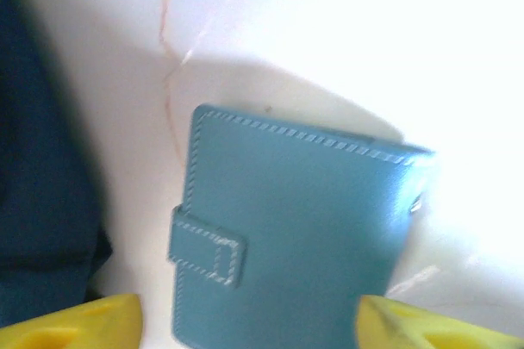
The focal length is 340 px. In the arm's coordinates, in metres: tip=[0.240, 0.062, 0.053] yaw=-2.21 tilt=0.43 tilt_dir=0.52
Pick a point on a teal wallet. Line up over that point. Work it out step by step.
Teal wallet: pixel (291, 259)
Going straight down, the gripper lands at: (277, 272)
Error right in the picture ≈ 0.004 m
Error up in the picture ≈ 0.006 m
Picture right, in the arm's axes = (cos(yaw), sin(yaw)) = (cos(-2.21), sin(-2.21)) = (-0.597, -0.803)
Picture up, in the arm's axes = (-sin(yaw), cos(yaw)) = (0.803, -0.597)
Move = error right · picture right + error up · picture up = 0.004 · (-0.597, -0.803) + 0.006 · (0.803, -0.597) = (0.002, -0.007) m
Target = tip + move = (0.240, 0.062) + (0.002, -0.007) = (0.242, 0.055) m
Length of the move = √(0.002² + (-0.007)²) = 0.007 m
Lined up before the move (within 0.02 m)? 0.007 < 0.02, so yes
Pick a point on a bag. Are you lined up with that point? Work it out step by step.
Bag: pixel (24, 156)
Going straight down, the gripper lands at: (277, 272)
Error right in the picture ≈ -0.101 m
Error up in the picture ≈ 0.033 m
Picture right, in the arm's axes = (cos(yaw), sin(yaw)) = (cos(-2.21), sin(-2.21)) = (-0.597, -0.803)
Picture up, in the arm's axes = (-sin(yaw), cos(yaw)) = (0.803, -0.597)
Move = error right · picture right + error up · picture up = -0.101 · (-0.597, -0.803) + 0.033 · (0.803, -0.597) = (0.087, 0.061) m
Target = tip + move = (0.240, 0.062) + (0.087, 0.061) = (0.327, 0.123) m
Length of the move = √(0.087² + 0.061²) = 0.106 m
Lined up (within 0.02 m)? 0.106 ≥ 0.02, so no
